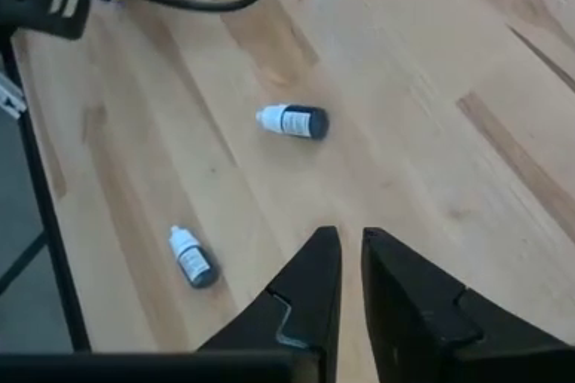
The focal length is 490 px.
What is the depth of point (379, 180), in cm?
26.6
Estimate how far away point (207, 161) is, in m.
0.34
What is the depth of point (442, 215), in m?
0.24
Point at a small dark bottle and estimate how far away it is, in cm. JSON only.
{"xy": [296, 120], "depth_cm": 28.4}
